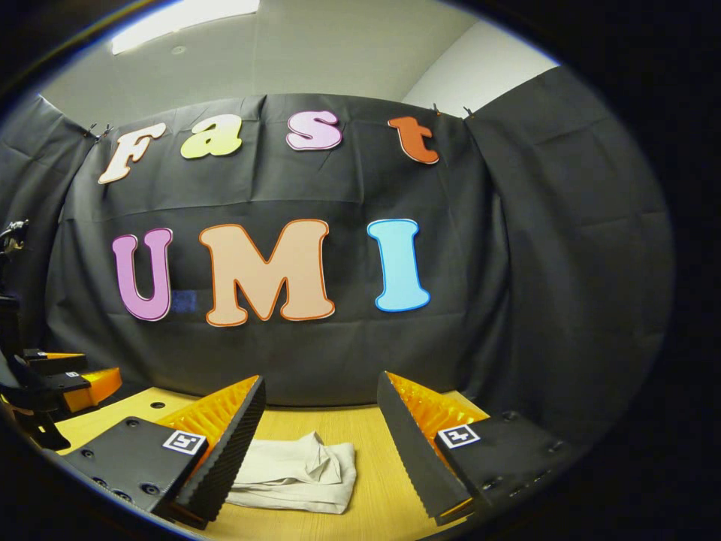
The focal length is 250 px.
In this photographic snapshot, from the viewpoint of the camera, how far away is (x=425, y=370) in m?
0.66

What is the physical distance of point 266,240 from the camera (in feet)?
1.96

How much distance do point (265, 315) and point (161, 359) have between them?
0.45 m

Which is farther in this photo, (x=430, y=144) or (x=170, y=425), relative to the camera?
(x=430, y=144)

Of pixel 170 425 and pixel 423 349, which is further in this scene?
pixel 423 349

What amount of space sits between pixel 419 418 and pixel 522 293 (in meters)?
0.67

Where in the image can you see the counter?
(369,481)

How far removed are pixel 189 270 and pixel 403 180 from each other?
72.0 cm

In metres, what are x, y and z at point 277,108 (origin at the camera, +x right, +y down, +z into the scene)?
(-0.252, -0.646, 0.618)

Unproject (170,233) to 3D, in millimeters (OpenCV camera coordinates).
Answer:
(-552, -132, 536)

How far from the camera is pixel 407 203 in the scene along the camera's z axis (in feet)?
2.32

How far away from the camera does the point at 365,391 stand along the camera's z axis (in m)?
0.64

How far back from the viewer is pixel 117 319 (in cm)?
47.8

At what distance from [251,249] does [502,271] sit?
2.454 ft

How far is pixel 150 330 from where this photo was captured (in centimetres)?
52.4

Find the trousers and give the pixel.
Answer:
(296,475)

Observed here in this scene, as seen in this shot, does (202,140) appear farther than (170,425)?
Yes

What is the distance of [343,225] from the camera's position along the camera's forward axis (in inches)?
25.66

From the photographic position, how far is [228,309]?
57.0 centimetres
